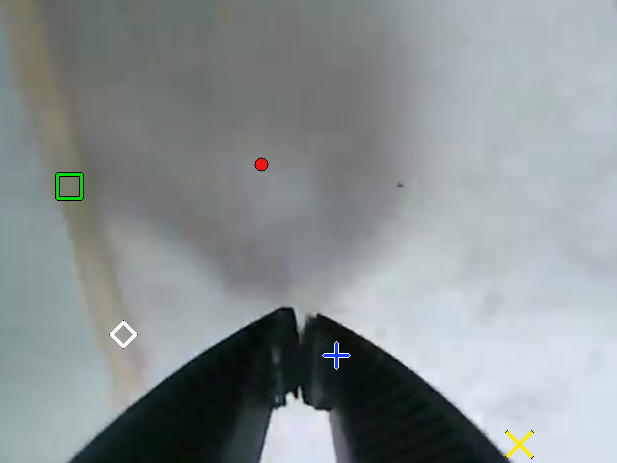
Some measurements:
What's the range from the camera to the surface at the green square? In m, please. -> Looks like 0.135 m.
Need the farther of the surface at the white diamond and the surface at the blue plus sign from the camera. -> The surface at the white diamond is the more distant one.
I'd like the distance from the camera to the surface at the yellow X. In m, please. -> Its depth is about 0.150 m.
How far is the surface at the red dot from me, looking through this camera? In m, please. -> Estimated at 0.131 m.
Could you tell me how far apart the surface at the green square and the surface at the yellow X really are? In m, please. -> They're about 0.123 m apart.
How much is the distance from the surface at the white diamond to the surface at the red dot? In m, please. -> Best guess: 0.054 m.
